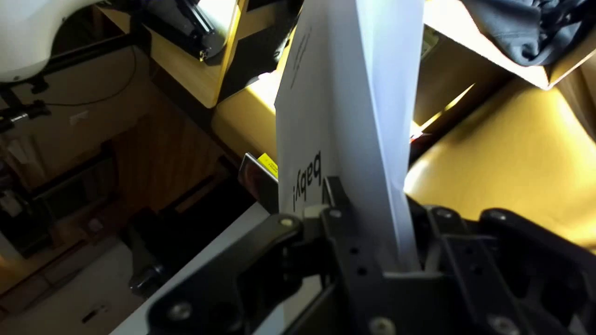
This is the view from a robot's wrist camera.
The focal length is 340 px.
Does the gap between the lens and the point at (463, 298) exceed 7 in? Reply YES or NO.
NO
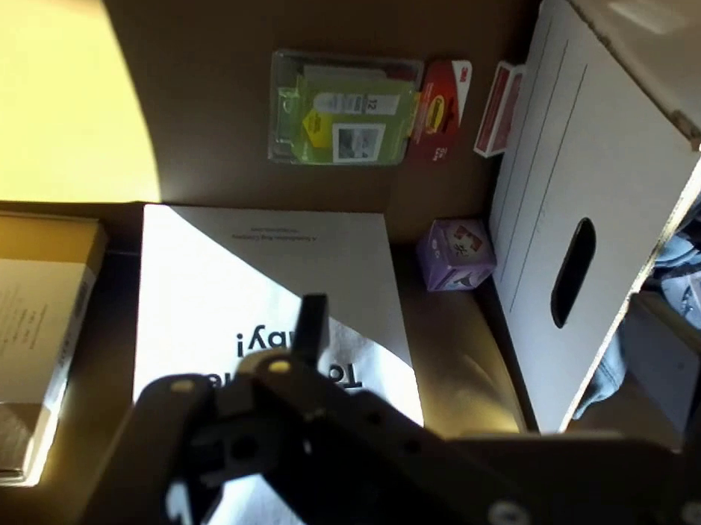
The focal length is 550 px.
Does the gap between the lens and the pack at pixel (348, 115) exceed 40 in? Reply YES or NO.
NO
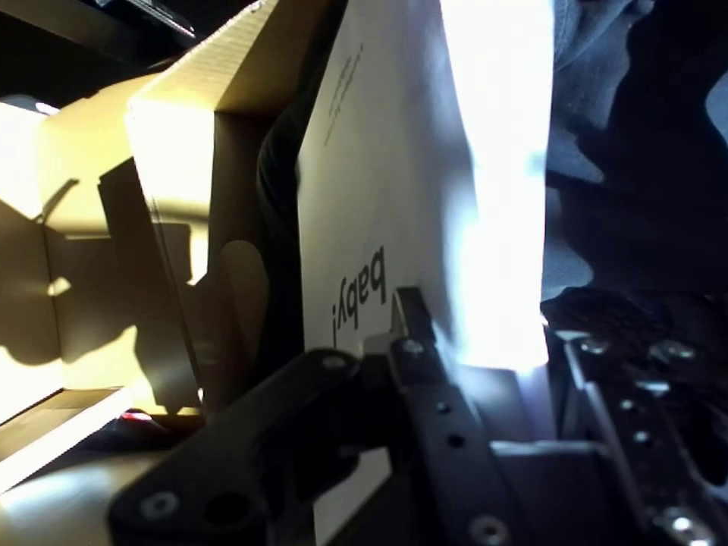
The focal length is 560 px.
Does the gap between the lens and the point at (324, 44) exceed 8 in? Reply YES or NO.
YES
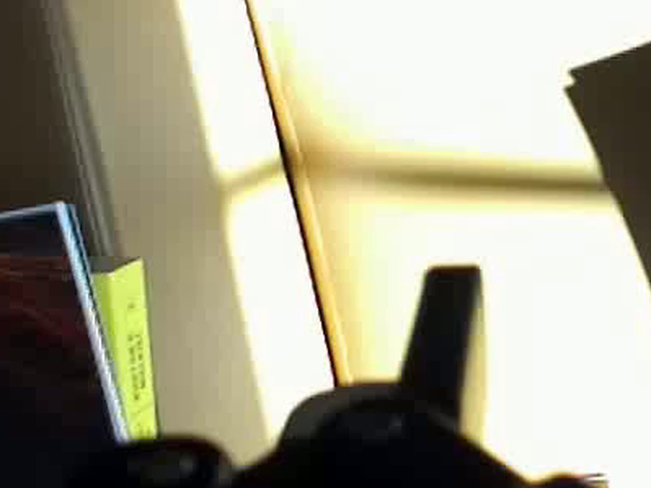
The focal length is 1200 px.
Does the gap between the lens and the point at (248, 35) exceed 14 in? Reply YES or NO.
YES
